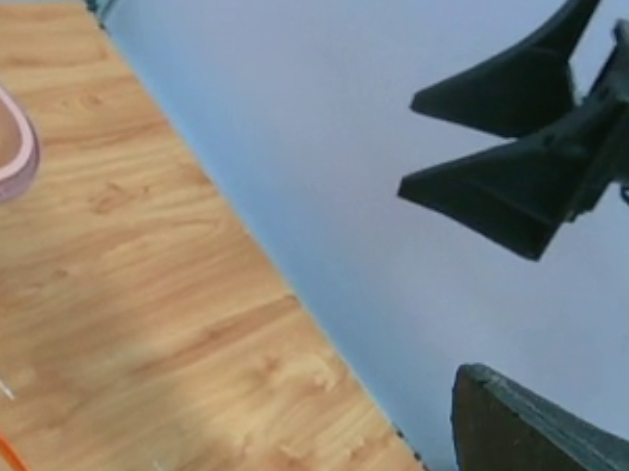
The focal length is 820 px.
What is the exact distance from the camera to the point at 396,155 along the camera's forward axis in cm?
88.8

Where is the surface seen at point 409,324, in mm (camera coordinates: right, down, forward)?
(103, 99, 925)

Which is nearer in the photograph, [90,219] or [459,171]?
[459,171]

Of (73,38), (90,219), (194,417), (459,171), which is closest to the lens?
(459,171)

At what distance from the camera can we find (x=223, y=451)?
71.0 cm

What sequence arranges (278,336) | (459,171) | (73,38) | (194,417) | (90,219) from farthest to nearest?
1. (73,38)
2. (278,336)
3. (90,219)
4. (194,417)
5. (459,171)

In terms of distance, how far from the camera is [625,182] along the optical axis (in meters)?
0.46

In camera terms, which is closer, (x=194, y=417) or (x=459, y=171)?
(x=459, y=171)

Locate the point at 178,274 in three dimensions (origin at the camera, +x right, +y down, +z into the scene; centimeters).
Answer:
(-13.8, 3.9, 80.9)

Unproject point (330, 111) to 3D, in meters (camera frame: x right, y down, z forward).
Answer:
(0.015, -0.137, 0.919)

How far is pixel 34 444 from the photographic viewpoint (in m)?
0.59

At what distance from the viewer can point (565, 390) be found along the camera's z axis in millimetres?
852

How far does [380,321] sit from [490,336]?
0.417 feet

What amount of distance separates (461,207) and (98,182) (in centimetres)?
47.3

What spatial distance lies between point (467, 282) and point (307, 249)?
19.6 cm

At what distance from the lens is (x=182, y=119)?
3.368 feet

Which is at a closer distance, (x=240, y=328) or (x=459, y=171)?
(x=459, y=171)

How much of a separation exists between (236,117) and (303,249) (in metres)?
0.18

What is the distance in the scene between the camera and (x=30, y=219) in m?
0.72

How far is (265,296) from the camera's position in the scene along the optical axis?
0.88m

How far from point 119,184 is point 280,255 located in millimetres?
242

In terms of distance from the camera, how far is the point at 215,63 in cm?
98.2

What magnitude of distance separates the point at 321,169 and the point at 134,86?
24.2cm
